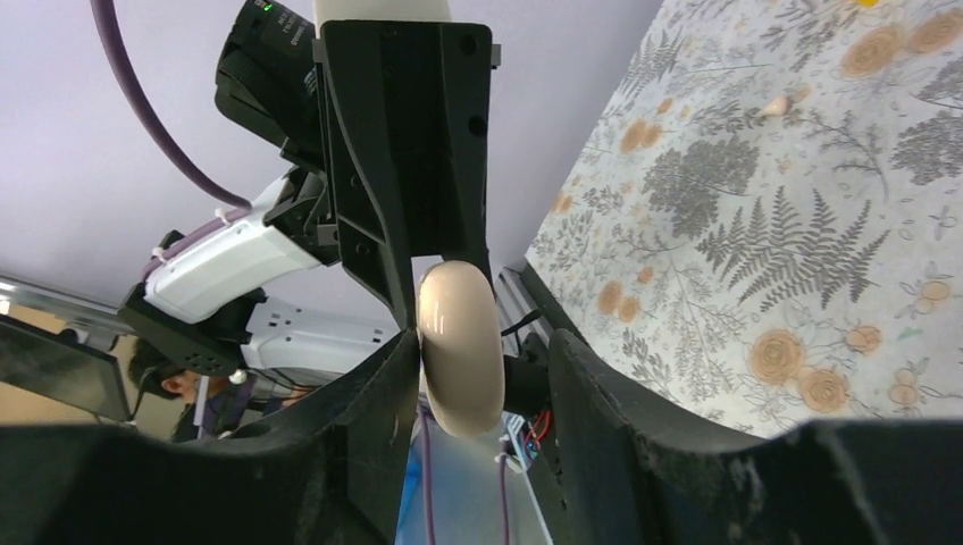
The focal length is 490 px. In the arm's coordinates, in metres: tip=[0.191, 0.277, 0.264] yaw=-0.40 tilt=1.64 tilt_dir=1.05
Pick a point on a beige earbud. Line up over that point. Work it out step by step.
Beige earbud: at (462, 371)
Spot straight below the gripper: (958, 509)
Offset right in the image ≈ 0.000 m
Offset up in the image ≈ -0.014 m, after correcting for the viewing angle (in raw pixels, the point is above the landing spot)
Image right, in the arm's axes = (cos(yaw), sin(yaw)) = (cos(-0.40), sin(-0.40)) = (0.921, -0.389)
Image up, in the arm's axes = (-sin(yaw), cos(yaw)) = (0.389, 0.921)
Move = offset right × image right + offset up × image up = 0.000 × (0.921, -0.389) + (-0.014) × (0.389, 0.921) = (-0.005, -0.013) m
Target = tip + move = (0.191, 0.277) + (-0.005, -0.013) = (0.186, 0.264) m
Distance to move = √((-0.005)² + (-0.013)²) = 0.014 m
Lined up to begin with (within 0.02 m)? 0.014 < 0.02, so yes
